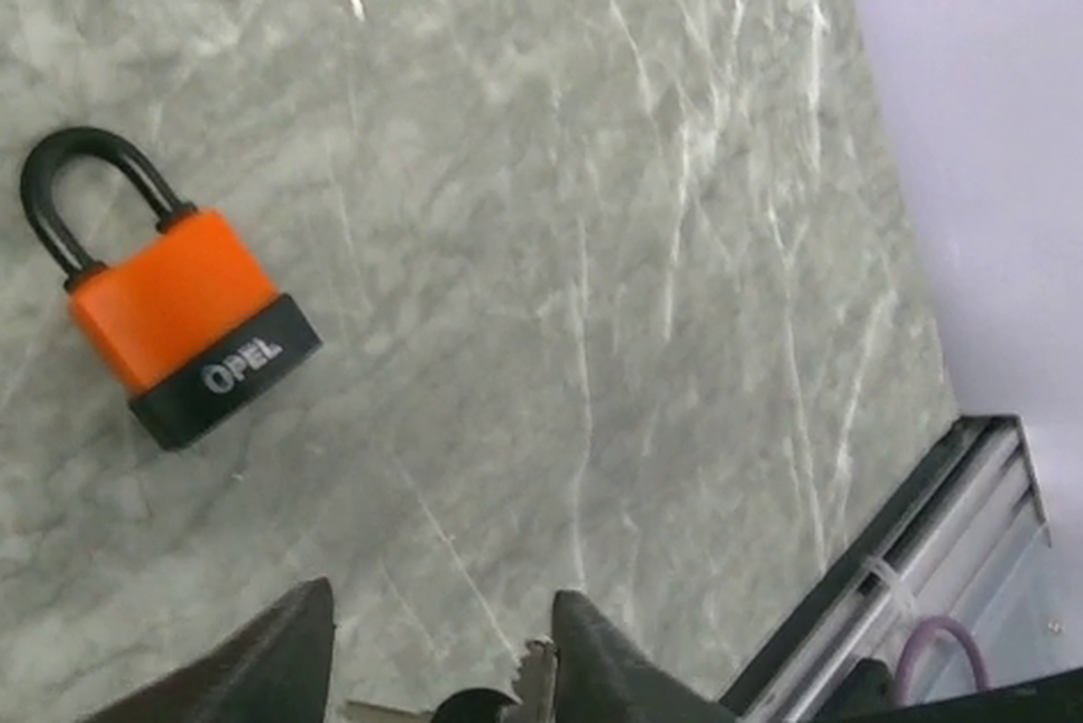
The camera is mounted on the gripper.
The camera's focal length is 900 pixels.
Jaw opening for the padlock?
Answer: About 4.2 centimetres across.
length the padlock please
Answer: That's around 7.4 centimetres.
